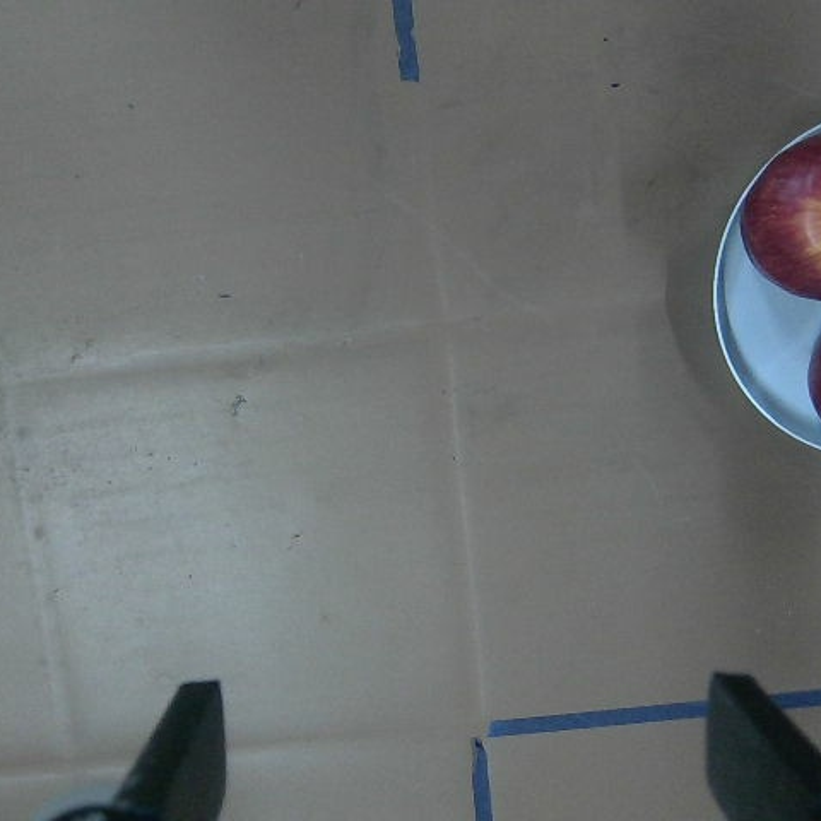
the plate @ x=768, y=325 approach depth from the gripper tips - 28.4cm
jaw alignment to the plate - right by 18.6cm / up by 7.7cm
